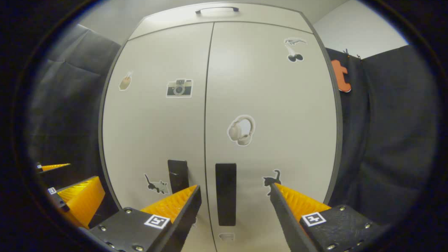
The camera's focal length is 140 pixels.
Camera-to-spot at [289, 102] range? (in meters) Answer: ~0.210 m
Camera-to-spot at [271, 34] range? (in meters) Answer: ~0.224 m
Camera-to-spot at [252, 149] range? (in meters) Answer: ~0.207 m
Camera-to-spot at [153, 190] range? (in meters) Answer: ~0.211 m
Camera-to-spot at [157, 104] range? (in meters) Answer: ~0.218 m
